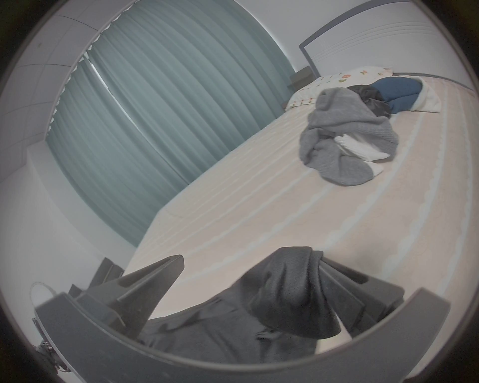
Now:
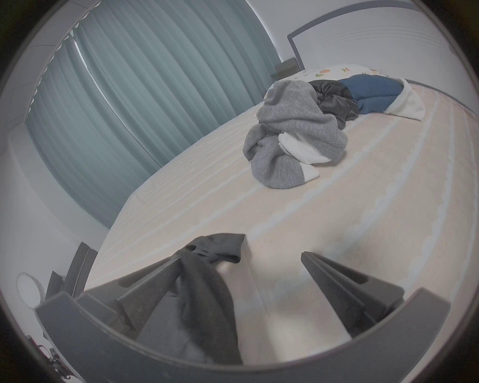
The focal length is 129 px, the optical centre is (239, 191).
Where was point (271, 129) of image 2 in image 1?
[325, 133]
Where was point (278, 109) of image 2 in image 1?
[335, 113]
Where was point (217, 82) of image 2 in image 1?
[238, 97]
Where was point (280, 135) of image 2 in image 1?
[338, 138]
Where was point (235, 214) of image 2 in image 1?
[316, 214]
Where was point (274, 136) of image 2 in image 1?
[329, 139]
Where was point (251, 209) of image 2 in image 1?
[333, 207]
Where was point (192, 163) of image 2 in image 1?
[231, 175]
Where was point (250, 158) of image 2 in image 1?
[307, 162]
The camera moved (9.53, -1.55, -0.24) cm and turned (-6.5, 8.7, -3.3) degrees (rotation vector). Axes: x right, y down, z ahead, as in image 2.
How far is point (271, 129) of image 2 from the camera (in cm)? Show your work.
In image 1: (325, 133)
Lens distortion: too large to triangulate
Estimated depth ≈ 24.2 cm
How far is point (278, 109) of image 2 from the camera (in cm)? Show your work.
In image 1: (335, 113)
Lens distortion: too large to triangulate
Estimated depth ≈ 20.5 cm
